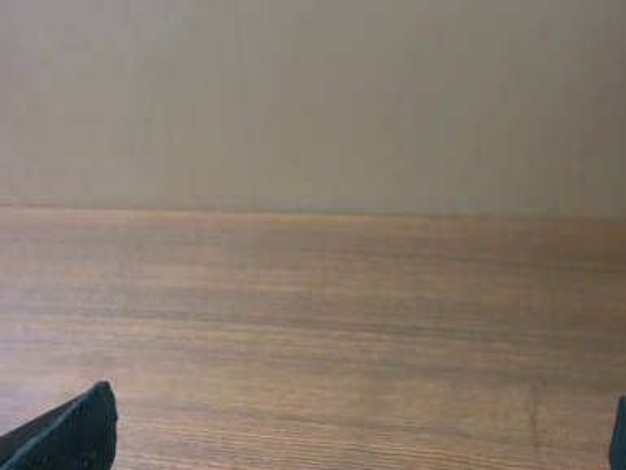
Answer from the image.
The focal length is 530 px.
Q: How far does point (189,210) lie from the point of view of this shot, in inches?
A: Point (189,210) sits about 27.0 in away.
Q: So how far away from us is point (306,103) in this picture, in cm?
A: Its depth is about 59.4 cm.
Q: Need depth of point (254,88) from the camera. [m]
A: Point (254,88) sits about 0.601 m away.
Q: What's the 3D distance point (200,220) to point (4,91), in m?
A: Approximately 0.284 m.
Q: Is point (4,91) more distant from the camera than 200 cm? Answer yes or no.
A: no
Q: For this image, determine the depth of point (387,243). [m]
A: About 0.564 m.
